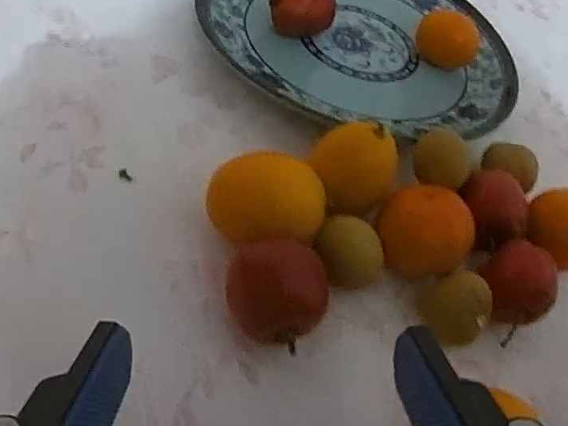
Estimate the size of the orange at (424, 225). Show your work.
Actual size ≈ 3.1 cm
Edge pixels: (420, 185), (431, 274)
Apparent size = √((431 − 420)² + (274 − 185)²) = 90 px
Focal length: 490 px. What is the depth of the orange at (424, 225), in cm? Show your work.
Depth = focal length × actual size ÷ apparent size = 490 × 3.1 ÷ 90 = 16.9 cm
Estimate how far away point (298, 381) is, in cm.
14.5
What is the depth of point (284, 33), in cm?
23.3
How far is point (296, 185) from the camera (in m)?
0.15
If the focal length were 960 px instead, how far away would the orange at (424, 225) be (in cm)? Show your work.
Depth = focal length × actual size ÷ apparent size = 960 × 3.1 ÷ 90 = 33.1 cm
